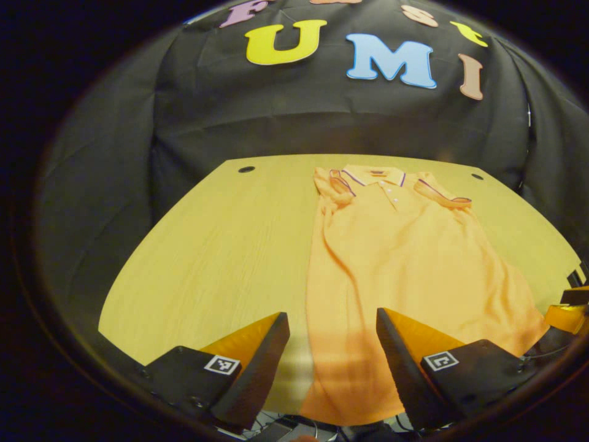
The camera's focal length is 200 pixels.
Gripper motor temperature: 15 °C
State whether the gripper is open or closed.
The gripper is open.
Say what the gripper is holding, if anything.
The gripper isn't holding anything between its fingers.
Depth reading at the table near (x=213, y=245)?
From the lens, the table near (x=213, y=245) is about 325 millimetres away.
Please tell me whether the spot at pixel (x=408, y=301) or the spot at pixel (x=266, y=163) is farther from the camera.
Of the spot at pixel (x=408, y=301) and the spot at pixel (x=266, y=163), the more remote from the camera is the spot at pixel (x=266, y=163).
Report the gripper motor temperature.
15 °C
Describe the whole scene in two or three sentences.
A light orange collared garment lies spread out on a pale wooden table, seen through a fisheye lens. Behind the table hangs a dark cloth with colourful letters on it, including a yellow U and a blue M. Two gripper fingers with black-and-white square markers reach in from the bottom of the view.
